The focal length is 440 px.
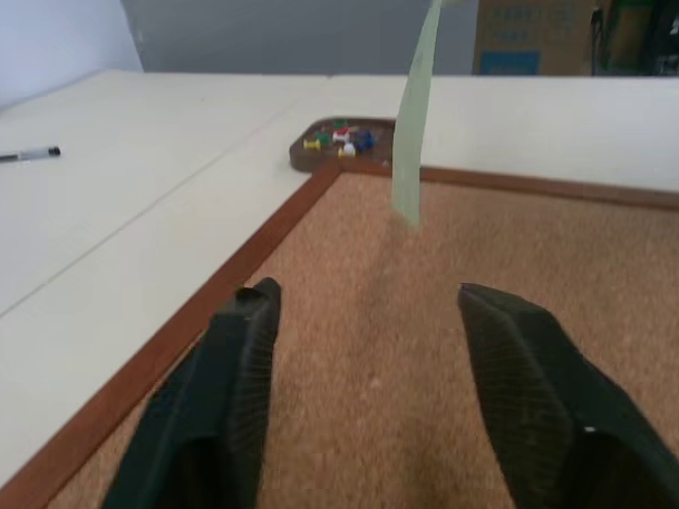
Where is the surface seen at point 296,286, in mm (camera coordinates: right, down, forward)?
(-20, 15, 205)

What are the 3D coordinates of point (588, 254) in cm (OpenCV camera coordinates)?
(11.7, 0.0, 20.7)

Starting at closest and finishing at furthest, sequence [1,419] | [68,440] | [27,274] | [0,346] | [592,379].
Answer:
[592,379] → [68,440] → [1,419] → [0,346] → [27,274]

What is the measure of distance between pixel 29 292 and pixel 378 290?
0.198 m

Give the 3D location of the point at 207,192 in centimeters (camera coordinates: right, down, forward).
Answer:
(-9.8, -4.7, 32.8)

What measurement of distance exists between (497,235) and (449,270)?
0.040 m

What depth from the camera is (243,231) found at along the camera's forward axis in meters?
0.279

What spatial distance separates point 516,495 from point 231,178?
12.18 inches

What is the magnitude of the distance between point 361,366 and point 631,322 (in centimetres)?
10.7

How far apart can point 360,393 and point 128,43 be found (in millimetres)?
834

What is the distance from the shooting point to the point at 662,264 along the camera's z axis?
197mm

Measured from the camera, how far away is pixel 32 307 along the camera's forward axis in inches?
9.10

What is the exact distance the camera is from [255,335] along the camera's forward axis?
0.258ft

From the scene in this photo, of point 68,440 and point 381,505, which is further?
point 68,440

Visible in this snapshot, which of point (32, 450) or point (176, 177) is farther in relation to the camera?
point (176, 177)

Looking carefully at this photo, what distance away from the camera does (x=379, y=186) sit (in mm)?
280

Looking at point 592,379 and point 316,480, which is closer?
point 592,379

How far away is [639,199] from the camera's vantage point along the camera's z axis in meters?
0.240

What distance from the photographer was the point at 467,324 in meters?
0.107

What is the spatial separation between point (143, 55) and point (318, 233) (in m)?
0.730

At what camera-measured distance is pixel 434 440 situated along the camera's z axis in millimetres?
137

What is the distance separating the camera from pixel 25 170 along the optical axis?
392 mm

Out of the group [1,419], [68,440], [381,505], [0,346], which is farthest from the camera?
[0,346]
